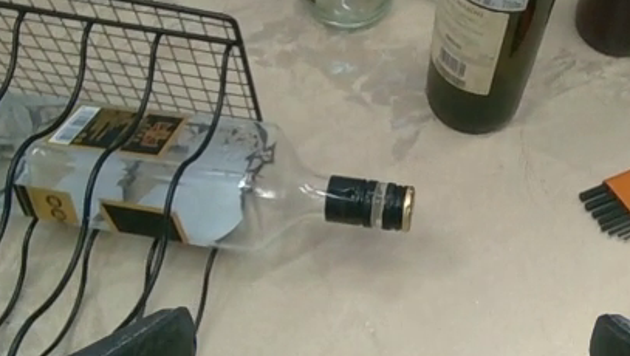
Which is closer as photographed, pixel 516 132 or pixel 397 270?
pixel 397 270

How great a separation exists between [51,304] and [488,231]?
0.290 metres

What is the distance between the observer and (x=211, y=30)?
57.3cm

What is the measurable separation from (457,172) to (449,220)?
41mm

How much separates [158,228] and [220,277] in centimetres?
5.7

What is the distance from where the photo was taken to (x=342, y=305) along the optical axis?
439mm

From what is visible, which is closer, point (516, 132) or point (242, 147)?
point (242, 147)

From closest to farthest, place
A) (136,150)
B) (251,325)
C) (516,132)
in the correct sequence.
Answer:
1. (136,150)
2. (251,325)
3. (516,132)

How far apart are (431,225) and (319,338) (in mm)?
111

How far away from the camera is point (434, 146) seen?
50.0 cm

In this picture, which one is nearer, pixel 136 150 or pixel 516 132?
pixel 136 150

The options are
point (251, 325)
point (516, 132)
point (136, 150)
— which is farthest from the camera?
point (516, 132)

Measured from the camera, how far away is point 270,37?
1.855 ft

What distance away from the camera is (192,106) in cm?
53.1

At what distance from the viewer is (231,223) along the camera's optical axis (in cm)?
41.6

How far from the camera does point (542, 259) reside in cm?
44.6

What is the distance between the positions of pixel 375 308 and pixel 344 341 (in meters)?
0.030

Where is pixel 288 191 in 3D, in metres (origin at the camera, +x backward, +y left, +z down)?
(-0.415, 0.014, 0.008)

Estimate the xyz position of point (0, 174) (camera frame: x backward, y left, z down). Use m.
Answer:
(-0.440, 0.187, -0.001)

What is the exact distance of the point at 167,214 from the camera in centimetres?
41.1

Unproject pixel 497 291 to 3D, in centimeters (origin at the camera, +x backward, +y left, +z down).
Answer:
(-43.6, -12.4, 7.7)

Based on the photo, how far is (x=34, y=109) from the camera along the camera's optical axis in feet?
1.444

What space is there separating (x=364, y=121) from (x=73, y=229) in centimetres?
21.7
